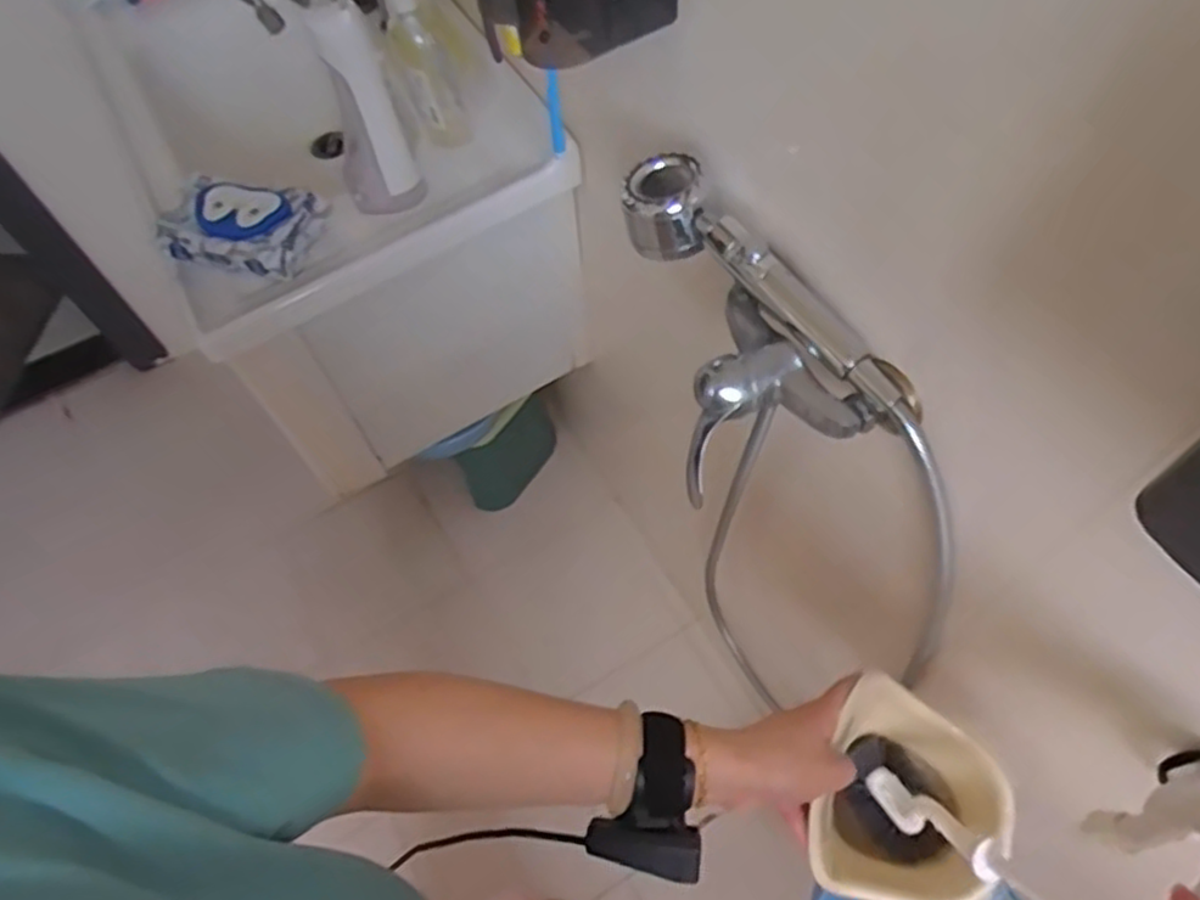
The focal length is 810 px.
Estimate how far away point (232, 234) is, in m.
0.863
